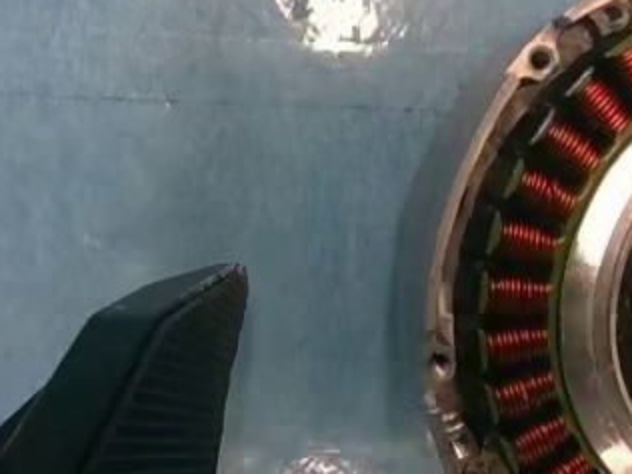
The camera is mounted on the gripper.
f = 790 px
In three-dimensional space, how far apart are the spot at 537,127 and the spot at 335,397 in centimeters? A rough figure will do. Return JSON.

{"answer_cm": 5}

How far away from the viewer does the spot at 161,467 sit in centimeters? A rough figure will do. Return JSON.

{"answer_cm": 7}

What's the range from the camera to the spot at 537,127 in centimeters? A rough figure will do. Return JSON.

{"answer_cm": 10}

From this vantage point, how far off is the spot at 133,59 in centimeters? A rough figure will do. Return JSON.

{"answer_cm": 12}

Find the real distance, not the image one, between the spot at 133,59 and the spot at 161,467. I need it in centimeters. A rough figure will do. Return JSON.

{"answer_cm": 7}

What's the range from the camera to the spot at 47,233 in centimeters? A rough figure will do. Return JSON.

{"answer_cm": 12}

